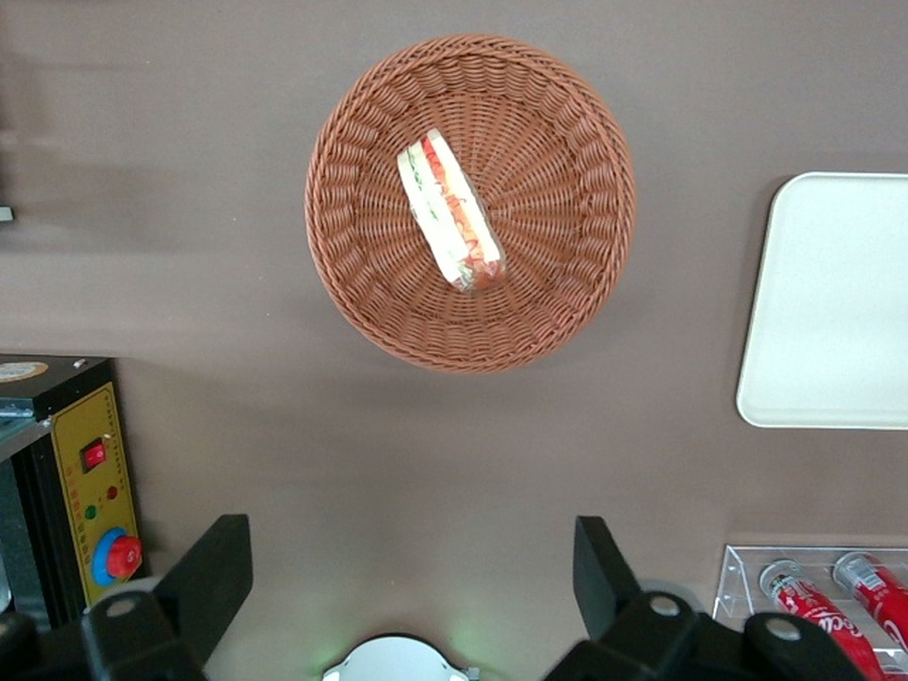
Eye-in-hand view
**Question:** What is the depth value of the basket?
**Answer:** It's about 539 millimeters away.

**Question:** How wide must the gripper open to fit around the basket?
**Answer:** Probably around 291 millimeters.

**Question:** depth from camera for the black control box
**Answer:** Close to 543 millimeters.

